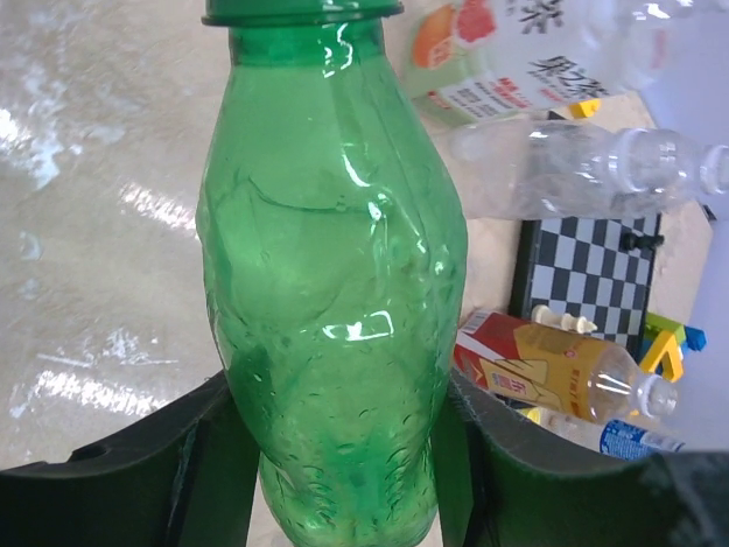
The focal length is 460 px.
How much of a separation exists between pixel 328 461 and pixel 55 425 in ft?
0.759

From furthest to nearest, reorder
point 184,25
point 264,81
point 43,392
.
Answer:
point 184,25, point 43,392, point 264,81

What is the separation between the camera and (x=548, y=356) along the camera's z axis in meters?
0.359

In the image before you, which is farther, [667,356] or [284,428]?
[667,356]

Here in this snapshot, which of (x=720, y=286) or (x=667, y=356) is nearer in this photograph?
(x=667, y=356)

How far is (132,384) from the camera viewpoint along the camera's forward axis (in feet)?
0.903

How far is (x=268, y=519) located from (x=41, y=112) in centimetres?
30.5

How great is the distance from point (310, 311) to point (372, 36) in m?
0.046

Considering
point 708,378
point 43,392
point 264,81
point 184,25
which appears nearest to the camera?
point 264,81

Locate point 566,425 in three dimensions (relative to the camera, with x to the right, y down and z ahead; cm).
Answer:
(26.4, 19.8, 58.4)

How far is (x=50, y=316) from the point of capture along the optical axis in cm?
24.8

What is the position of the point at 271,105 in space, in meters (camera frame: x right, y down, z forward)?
(-0.015, -0.027, 0.072)

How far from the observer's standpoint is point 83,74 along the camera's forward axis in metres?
0.245

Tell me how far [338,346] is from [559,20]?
10.14 inches

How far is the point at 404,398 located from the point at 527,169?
189 millimetres

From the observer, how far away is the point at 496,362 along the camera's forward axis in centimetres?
39.6

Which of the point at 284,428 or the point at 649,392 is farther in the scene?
the point at 649,392

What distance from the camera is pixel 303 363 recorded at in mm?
83

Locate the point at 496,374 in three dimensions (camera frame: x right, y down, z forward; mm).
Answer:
(117, 90, 399)

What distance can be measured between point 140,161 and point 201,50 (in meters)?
0.079

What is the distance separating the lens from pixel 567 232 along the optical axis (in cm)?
50.7

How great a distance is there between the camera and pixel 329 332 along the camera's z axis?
80mm

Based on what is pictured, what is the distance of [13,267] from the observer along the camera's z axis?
23.6 centimetres
